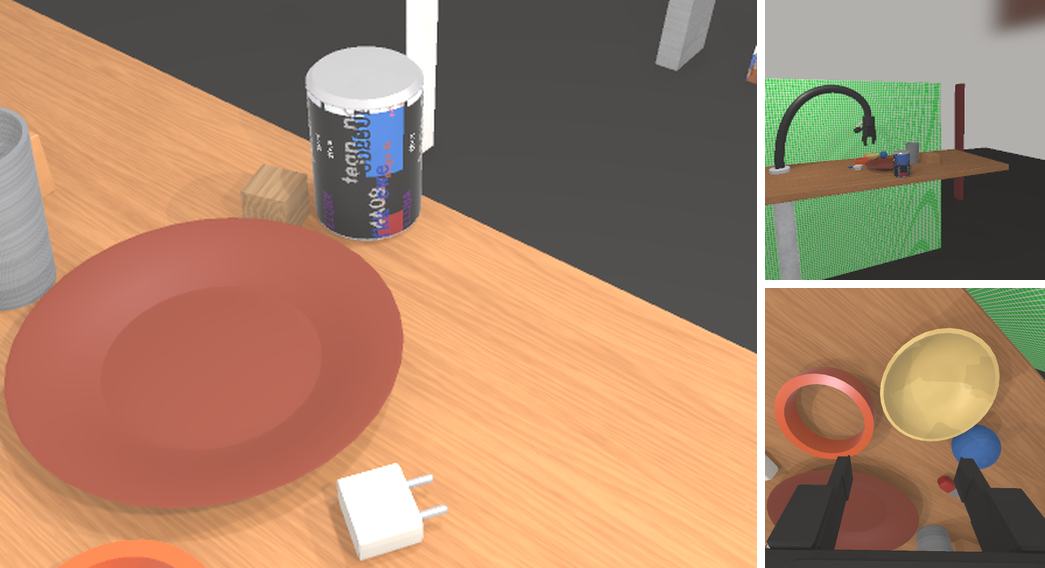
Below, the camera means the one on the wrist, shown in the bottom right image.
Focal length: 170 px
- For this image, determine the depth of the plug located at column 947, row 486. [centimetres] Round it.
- Approximately 23 cm.
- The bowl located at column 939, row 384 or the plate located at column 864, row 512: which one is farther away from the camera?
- the plate
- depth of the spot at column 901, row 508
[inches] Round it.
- Its depth is about 10 in.
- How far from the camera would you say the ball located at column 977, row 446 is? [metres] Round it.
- Looks like 0.17 m.
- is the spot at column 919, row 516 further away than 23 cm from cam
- Yep.
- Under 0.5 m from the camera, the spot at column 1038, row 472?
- Yep.
